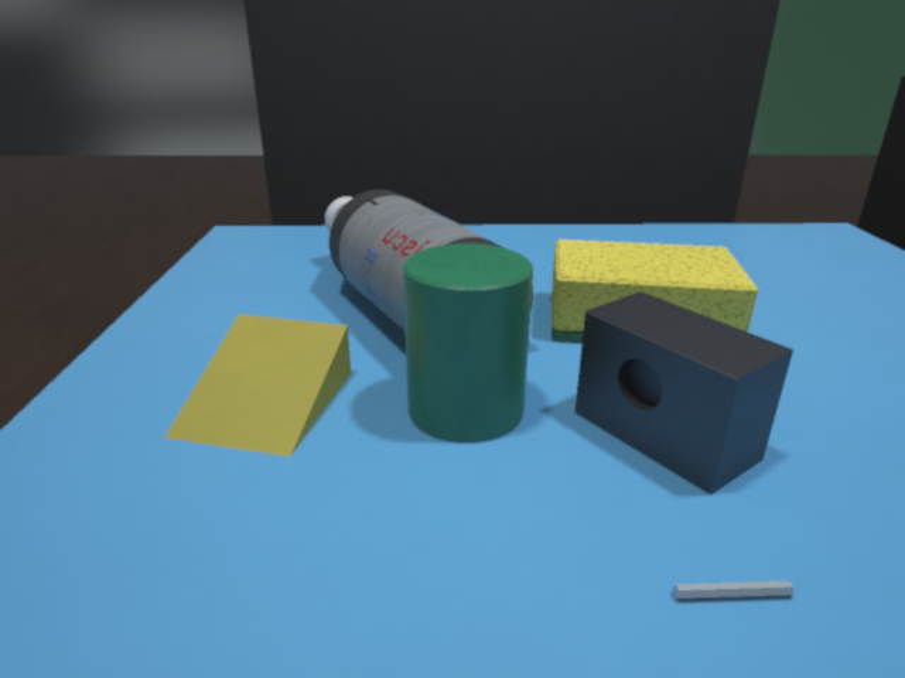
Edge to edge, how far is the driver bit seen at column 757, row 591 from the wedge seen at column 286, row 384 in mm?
roughly 147 millimetres
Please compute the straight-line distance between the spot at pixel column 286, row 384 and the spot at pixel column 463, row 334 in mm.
roughly 89 millimetres
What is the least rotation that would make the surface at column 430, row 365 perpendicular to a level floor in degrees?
roughly 0°
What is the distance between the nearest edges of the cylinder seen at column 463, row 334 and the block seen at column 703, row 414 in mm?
roughly 22 millimetres
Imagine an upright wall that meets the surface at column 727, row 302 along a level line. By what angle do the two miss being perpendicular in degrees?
roughly 90°
